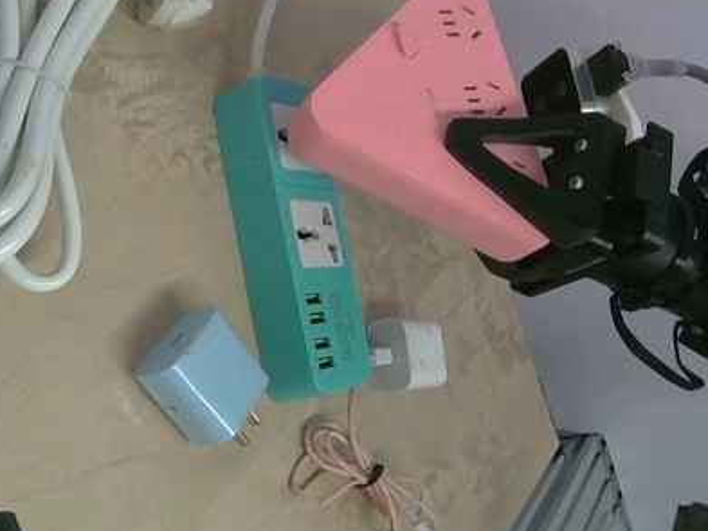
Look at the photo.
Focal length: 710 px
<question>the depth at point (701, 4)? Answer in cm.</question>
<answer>The camera is 54.7 cm from point (701, 4).</answer>
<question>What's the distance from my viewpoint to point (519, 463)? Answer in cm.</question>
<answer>Close to 55.1 cm.</answer>
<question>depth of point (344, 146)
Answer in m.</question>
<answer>Maybe 0.314 m.</answer>
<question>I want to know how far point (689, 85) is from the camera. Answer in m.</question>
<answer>Maybe 0.563 m.</answer>
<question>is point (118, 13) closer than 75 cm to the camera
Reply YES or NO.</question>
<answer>YES</answer>
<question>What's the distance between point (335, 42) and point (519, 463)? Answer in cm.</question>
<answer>Roughly 34.4 cm.</answer>
